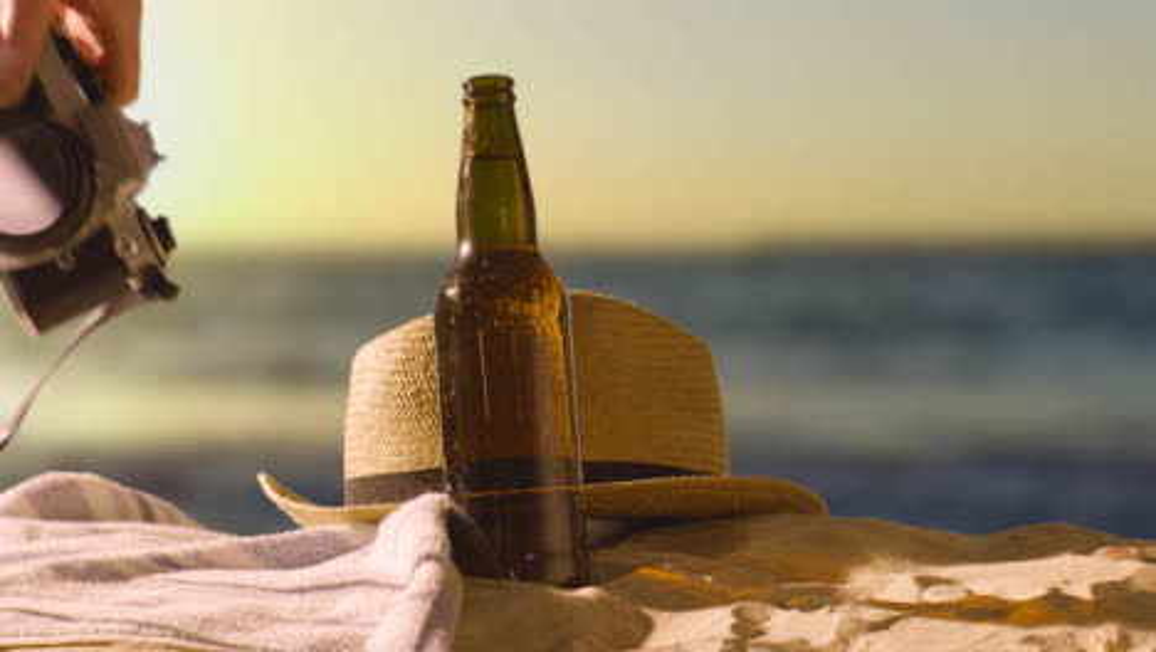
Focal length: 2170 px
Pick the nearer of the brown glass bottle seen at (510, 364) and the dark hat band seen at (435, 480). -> Going with the brown glass bottle.
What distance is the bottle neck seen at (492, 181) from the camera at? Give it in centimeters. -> It's about 95 centimeters away.
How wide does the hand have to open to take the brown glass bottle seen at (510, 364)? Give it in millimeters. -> Best guess: 55 millimeters.
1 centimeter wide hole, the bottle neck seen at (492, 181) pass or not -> no
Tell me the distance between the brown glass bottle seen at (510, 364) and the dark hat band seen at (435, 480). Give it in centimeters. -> About 21 centimeters.
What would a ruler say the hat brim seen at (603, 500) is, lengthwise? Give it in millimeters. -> Probably 265 millimeters.
